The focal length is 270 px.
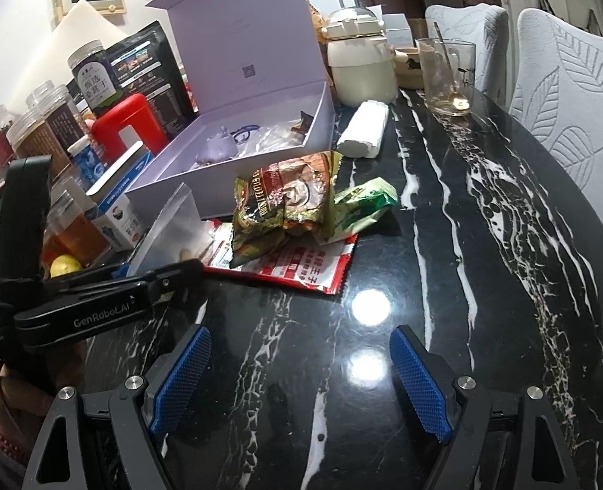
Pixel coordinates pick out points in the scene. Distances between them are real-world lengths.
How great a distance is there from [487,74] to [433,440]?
0.60 m

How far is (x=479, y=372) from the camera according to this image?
0.11m

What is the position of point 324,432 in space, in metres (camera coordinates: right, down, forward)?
(0.012, 0.095, 0.111)

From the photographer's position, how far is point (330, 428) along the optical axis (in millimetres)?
111

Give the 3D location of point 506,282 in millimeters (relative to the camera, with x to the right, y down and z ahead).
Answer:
(133, 23, 134)

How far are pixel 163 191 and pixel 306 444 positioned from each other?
0.838ft

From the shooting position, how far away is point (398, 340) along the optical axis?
0.11 metres

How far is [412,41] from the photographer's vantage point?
0.57 metres

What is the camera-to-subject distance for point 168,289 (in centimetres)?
15.9

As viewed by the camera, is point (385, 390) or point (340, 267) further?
point (340, 267)

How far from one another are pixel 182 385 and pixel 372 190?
0.561 ft

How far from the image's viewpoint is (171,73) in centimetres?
35.4

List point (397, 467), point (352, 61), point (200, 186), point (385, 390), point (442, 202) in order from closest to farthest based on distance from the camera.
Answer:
point (397, 467), point (385, 390), point (442, 202), point (200, 186), point (352, 61)

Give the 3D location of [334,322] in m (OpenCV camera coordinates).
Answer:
(0.020, 0.047, 0.153)

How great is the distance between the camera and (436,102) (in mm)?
300

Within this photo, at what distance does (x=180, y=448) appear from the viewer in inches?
4.51

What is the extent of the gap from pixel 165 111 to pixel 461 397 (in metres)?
0.52

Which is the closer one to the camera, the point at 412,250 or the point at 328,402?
the point at 328,402

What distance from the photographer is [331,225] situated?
169 mm

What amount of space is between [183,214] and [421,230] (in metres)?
0.17

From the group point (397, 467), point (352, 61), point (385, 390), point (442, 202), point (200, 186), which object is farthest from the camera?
point (352, 61)

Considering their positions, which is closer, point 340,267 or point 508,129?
point 340,267

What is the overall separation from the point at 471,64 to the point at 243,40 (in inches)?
12.69
